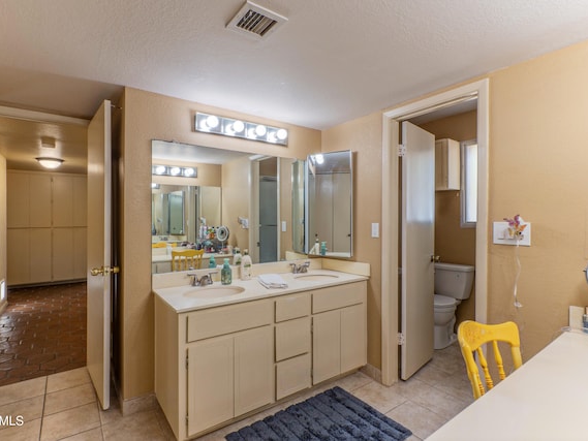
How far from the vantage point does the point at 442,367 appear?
278 cm

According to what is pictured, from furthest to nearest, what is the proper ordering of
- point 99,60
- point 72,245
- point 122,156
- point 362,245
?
1. point 72,245
2. point 362,245
3. point 122,156
4. point 99,60

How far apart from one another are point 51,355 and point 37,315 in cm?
155

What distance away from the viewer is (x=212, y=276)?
7.83ft

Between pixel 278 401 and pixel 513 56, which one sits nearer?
pixel 513 56

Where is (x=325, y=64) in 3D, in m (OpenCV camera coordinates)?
(0.17, -0.90, 1.78)

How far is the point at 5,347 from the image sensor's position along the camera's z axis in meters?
2.96

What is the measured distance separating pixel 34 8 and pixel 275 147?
180cm

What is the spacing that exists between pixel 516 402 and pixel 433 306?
6.95ft

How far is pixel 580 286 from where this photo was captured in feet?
5.44

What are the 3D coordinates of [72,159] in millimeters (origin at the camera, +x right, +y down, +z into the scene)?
(-3324, -915, 4480)

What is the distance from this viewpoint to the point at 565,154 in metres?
1.69

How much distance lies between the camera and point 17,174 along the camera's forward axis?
5226 mm

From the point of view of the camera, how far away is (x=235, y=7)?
4.23 feet

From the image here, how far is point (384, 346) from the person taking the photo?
2.50m

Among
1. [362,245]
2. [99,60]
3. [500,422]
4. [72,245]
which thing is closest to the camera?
[500,422]

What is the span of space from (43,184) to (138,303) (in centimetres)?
505

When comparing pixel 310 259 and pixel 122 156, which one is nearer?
pixel 122 156

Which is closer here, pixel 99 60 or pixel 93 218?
pixel 99 60

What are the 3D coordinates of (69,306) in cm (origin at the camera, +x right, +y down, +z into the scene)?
(-330, 126, 438)

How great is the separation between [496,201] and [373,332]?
1369mm

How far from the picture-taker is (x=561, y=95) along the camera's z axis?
5.60 ft

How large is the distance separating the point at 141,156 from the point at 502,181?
2326 mm
